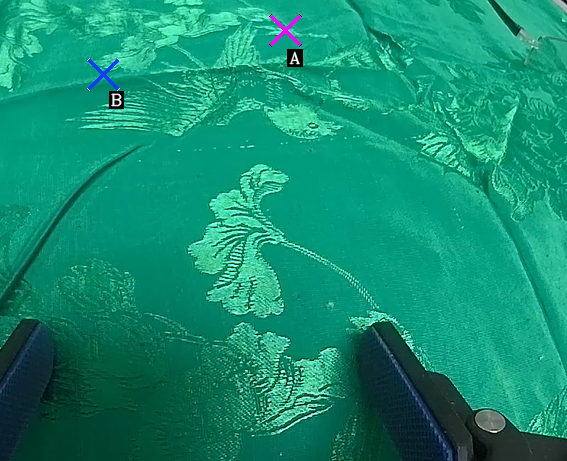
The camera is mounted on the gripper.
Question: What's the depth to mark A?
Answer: about 21.7 cm

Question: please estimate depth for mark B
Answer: about 17.9 cm

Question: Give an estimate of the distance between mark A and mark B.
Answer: about 9.7 cm

